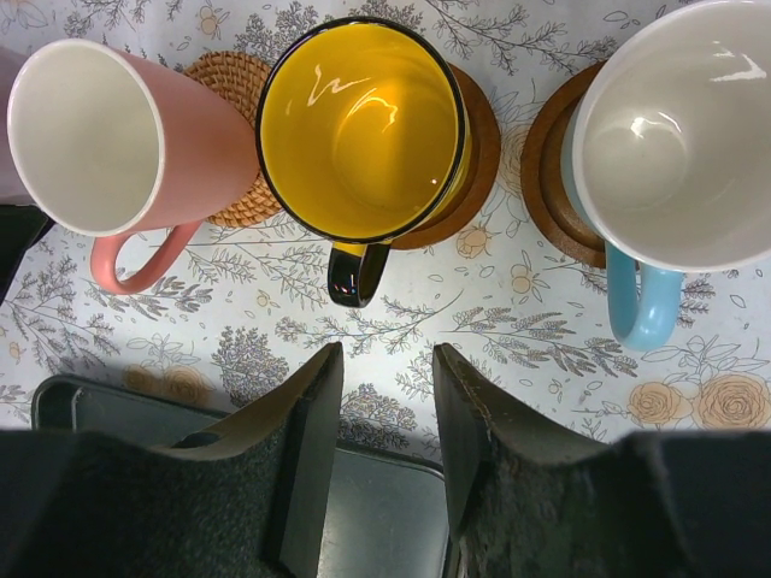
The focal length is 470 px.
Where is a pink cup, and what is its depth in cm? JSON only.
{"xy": [127, 149], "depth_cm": 25.1}
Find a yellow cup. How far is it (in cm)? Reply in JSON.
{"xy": [365, 139], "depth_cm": 27.0}
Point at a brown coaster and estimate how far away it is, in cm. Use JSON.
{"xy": [552, 213], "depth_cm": 25.7}
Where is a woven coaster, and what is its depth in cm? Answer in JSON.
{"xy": [234, 75], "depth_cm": 28.8}
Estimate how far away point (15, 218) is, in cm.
27.8
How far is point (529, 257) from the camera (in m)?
0.273
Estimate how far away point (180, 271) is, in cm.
33.1
